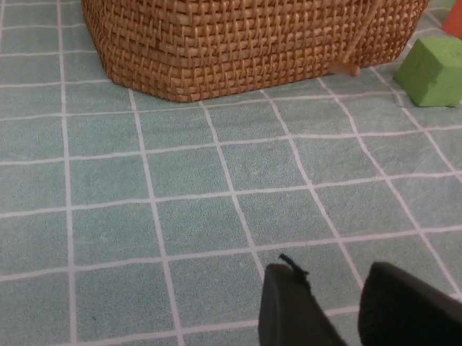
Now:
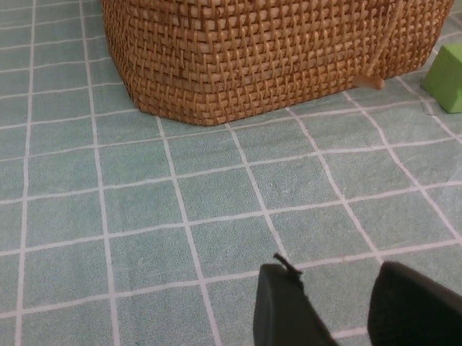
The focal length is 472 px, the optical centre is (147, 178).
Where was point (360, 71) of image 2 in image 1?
[336, 58]
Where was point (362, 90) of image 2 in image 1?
[337, 77]
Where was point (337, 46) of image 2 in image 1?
[316, 30]
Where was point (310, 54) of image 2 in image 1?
[289, 36]
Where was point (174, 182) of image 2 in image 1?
[143, 156]
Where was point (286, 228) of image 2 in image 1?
[252, 210]
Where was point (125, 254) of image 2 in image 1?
[88, 227]
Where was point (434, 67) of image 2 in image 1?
[408, 60]
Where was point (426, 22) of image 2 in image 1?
[404, 14]
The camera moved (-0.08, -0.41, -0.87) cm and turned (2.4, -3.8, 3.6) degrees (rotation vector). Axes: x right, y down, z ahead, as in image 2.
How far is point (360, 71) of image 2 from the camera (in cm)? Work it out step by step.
Match in image 1: (336, 58)
Lens distortion: small
Without the rotation = (336, 58) rotated by (-2.4, 3.8, -3.6) degrees = (364, 63)
Disparity in y = 63 − 71 = -8 px, too small to triangulate
Depth by eye ≈ 35.4 cm
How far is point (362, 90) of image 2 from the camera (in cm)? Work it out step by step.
Match in image 1: (337, 77)
Lens distortion: small
Without the rotation = (337, 77) rotated by (-2.4, 3.8, -3.6) degrees = (366, 82)
Disparity in y = 82 − 90 = -8 px, too small to triangulate
Depth by eye ≈ 36.6 cm
